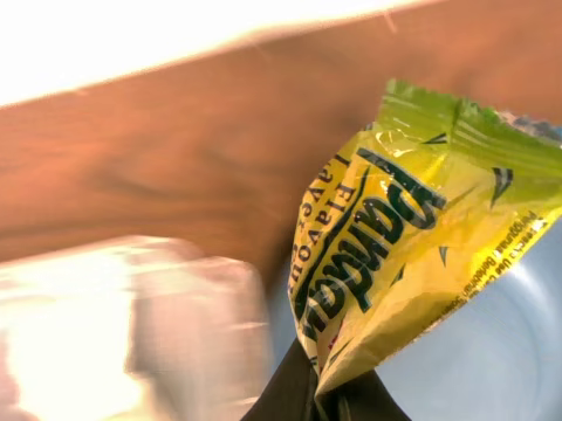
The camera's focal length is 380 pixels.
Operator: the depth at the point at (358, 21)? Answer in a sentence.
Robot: The point at (358, 21) is at a depth of 31.5cm.
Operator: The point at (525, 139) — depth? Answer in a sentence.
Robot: The point at (525, 139) is at a depth of 6.5cm.
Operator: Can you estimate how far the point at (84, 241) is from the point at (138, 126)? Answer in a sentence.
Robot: The segment joining the point at (138, 126) and the point at (84, 241) has a length of 10.1cm.
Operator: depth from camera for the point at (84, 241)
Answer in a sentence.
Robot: The point at (84, 241) has a depth from the camera of 30.6cm.
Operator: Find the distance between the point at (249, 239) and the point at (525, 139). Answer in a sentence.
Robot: The distance separating the point at (249, 239) and the point at (525, 139) is roughly 22.6cm.
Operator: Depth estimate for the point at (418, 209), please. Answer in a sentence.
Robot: From the viewpoint of this photo, the point at (418, 209) is 6.8cm away.
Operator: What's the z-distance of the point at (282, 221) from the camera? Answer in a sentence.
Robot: Relative to the camera, the point at (282, 221) sits at a depth of 27.7cm.
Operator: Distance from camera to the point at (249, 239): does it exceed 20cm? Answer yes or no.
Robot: yes
